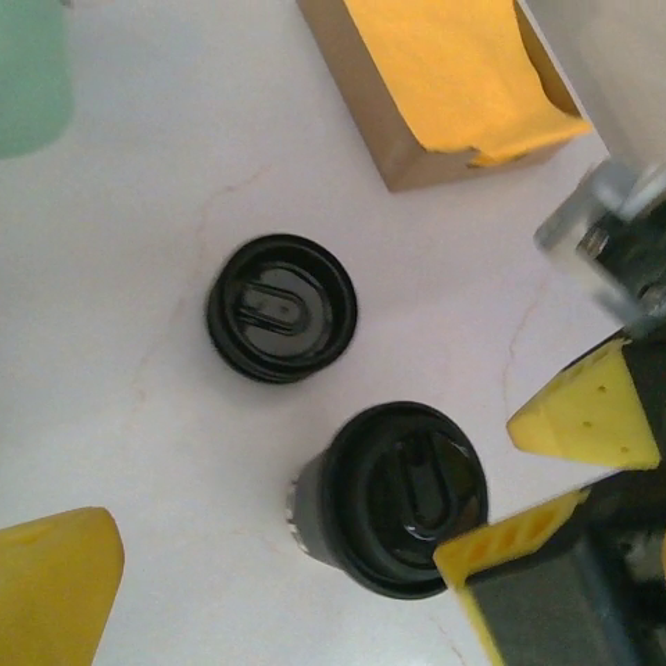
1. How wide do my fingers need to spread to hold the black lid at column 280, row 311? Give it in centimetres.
8.5 cm
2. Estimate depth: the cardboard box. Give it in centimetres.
43.1 cm
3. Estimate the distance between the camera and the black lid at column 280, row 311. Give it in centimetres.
34.2 cm
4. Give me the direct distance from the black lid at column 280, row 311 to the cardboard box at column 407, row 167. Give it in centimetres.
16.9 cm
